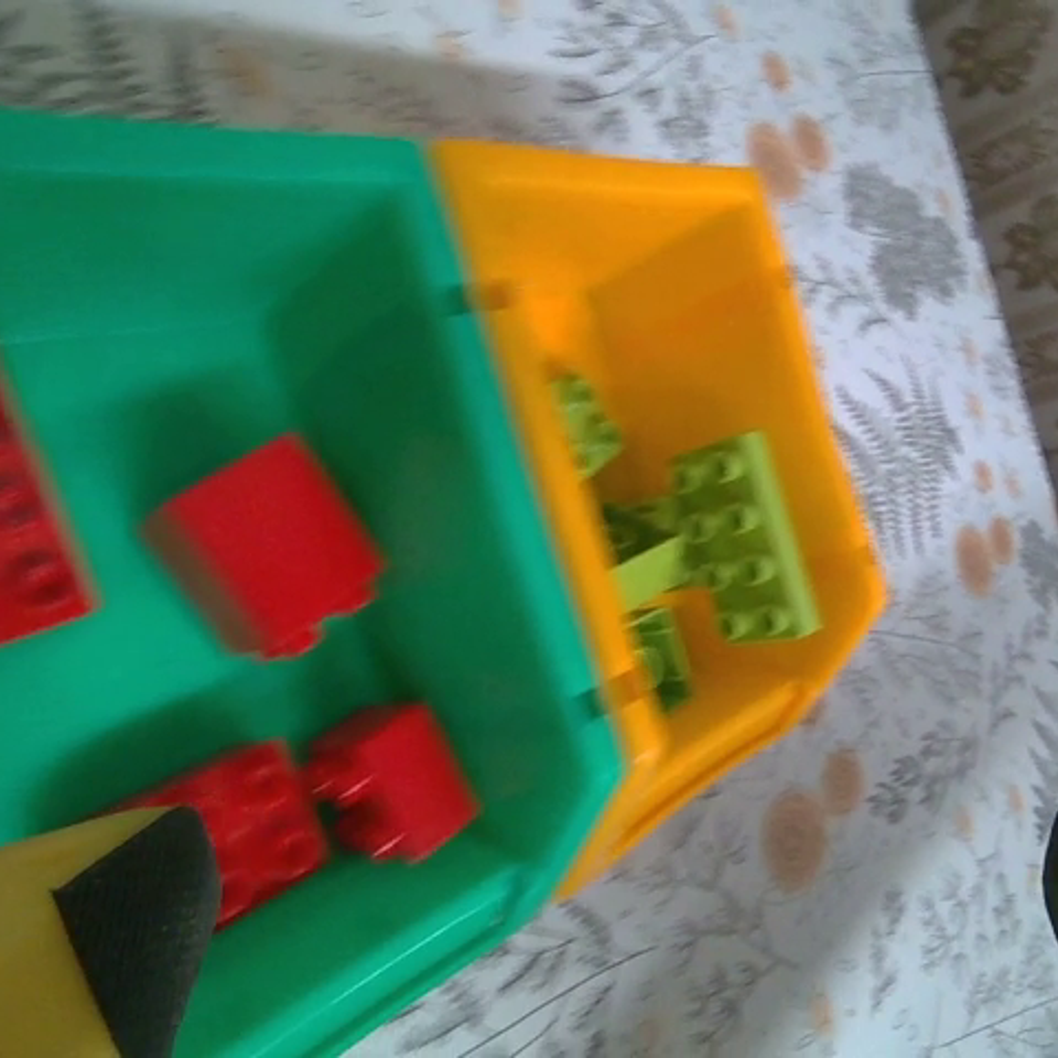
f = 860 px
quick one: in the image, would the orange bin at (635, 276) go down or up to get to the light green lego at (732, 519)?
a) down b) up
a)
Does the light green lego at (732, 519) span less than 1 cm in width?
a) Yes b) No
b)
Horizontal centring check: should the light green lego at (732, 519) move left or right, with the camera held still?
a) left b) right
a)
